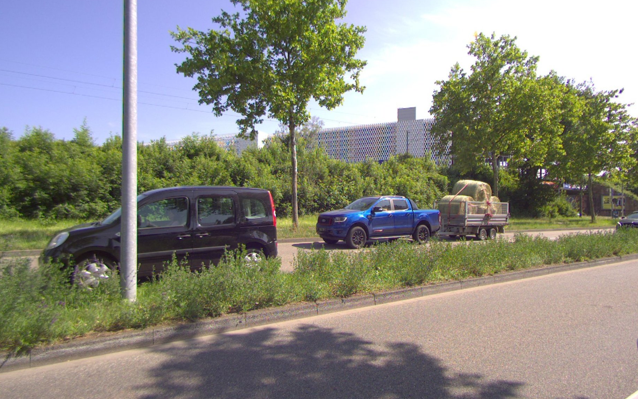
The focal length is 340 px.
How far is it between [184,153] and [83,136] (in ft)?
23.6

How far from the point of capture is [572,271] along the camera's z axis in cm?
759

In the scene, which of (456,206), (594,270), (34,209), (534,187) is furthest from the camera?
(534,187)

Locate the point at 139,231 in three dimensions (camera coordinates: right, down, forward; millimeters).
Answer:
(-3167, 548, 6077)

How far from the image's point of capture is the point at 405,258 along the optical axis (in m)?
6.61

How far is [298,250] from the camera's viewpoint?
6401 millimetres

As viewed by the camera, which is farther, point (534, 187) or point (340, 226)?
point (534, 187)

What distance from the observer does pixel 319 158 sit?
3486 cm

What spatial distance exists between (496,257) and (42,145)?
2791 centimetres

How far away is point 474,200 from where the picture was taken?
613 inches

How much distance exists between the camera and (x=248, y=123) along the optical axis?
16.5 m

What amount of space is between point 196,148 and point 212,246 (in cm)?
2487

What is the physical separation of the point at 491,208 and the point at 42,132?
28201 millimetres

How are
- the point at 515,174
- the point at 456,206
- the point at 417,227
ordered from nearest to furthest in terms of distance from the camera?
the point at 417,227, the point at 456,206, the point at 515,174

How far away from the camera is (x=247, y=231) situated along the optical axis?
6.96 m

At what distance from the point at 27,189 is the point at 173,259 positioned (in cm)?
1934

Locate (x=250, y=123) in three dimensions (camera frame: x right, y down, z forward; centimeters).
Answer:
(-323, -348, 1635)

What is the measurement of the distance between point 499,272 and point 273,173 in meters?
24.8

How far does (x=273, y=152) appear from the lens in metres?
34.5

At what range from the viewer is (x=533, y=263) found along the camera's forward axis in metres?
7.67

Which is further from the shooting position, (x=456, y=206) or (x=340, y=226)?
(x=456, y=206)

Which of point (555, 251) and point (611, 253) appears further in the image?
point (611, 253)

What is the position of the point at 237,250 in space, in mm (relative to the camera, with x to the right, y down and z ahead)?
(-1293, 774, 5451)
